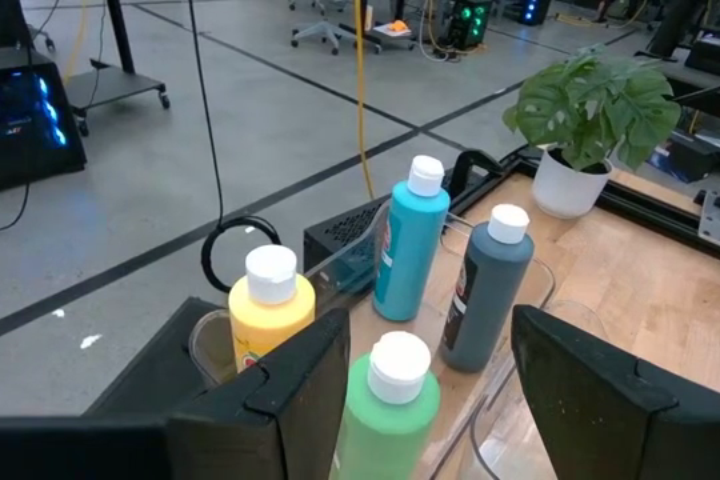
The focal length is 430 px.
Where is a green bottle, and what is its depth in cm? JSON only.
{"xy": [394, 388], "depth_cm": 19.4}
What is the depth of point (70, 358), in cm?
127.9
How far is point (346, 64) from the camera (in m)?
3.85
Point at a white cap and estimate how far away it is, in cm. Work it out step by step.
Pixel: (400, 355)
Endpoints: (385, 400), (409, 334)
Span in pixels = √((409 − 385)² + (400 − 334)²) = 70 px
Real span ≈ 3.2 cm
Distance = focal length × real span / span in pixels = 430 × 3.2 / 70 = 19.7 cm
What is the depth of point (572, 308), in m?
0.49
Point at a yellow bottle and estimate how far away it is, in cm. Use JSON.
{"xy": [272, 295], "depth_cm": 23.3}
